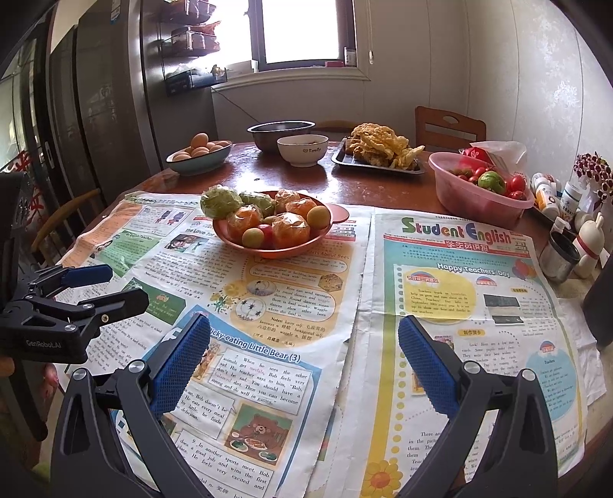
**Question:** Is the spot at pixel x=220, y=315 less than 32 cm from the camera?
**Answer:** yes

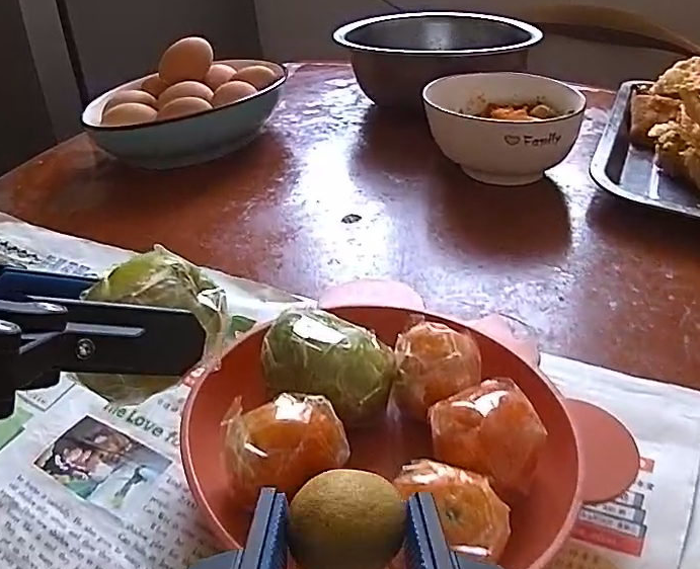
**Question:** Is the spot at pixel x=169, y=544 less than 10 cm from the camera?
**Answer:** no

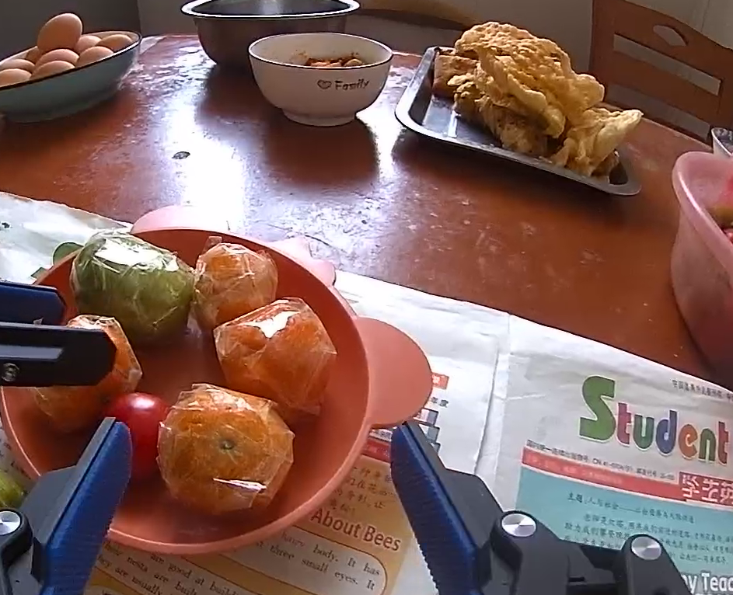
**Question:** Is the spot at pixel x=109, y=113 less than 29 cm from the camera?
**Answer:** no

